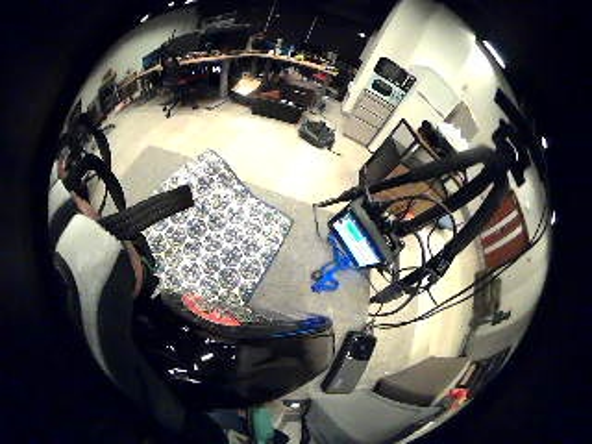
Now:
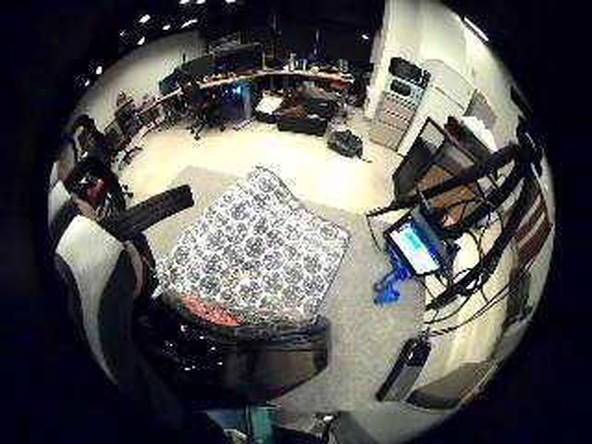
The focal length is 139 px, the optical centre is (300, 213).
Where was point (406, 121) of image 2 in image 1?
[380, 119]
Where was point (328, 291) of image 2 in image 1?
[264, 275]
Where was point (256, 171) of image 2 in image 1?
[205, 153]
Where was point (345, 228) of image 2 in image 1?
[288, 215]
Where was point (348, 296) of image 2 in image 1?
[285, 282]
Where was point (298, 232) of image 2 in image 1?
[240, 216]
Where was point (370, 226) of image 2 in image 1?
[315, 215]
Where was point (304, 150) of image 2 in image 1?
[273, 137]
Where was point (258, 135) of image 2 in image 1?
[229, 117]
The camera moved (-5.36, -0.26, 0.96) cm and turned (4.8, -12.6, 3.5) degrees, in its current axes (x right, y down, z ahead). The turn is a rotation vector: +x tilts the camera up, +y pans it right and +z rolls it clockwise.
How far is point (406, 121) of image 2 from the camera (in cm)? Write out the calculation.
Match in image 1: (380, 119)
Lens distortion: too large to triangulate
Estimated depth ≈ 118.0 cm
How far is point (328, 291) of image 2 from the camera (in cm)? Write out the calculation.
Match in image 1: (264, 275)
Lens distortion: too large to triangulate
Estimated depth ≈ 22.2 cm
